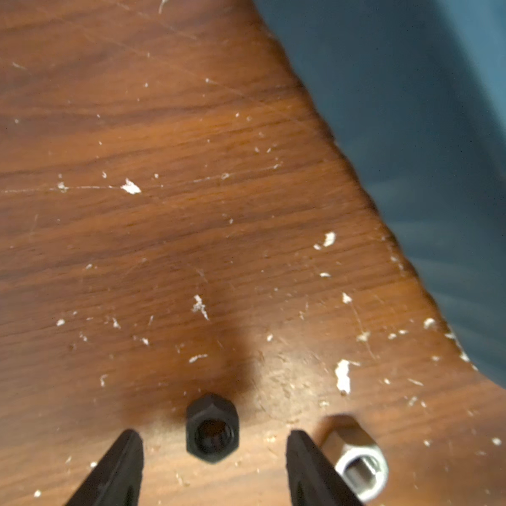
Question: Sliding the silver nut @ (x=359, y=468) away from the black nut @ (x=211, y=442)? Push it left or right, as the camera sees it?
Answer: right

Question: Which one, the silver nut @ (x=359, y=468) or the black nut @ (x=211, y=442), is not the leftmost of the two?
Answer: the silver nut

